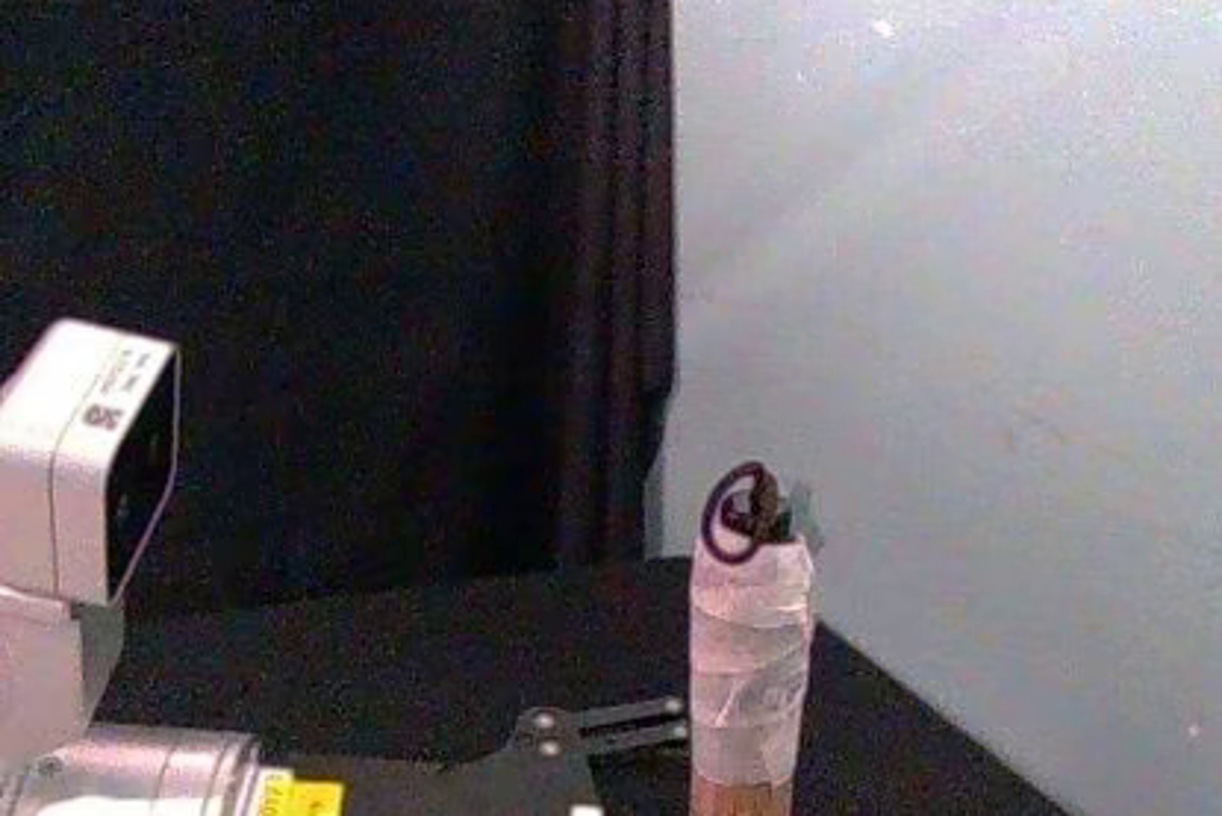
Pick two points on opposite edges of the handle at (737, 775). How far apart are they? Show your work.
Physical size ≈ 1.2 cm
Edges: (691, 775), (794, 777)
Size in the image = √((794 - 691)² + (777 - 775)²) = 103 px
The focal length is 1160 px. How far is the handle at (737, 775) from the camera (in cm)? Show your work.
Depth = focal length × physical size / size in the image = 1160 × 1.2 / 103 = 13.5 cm
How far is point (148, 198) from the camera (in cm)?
76.8
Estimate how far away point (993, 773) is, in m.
0.608
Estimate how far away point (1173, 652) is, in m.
0.515
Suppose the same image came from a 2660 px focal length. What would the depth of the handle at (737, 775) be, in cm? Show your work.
Depth = focal length × physical size / size in the image = 2660 × 1.2 / 103 = 31.0 cm
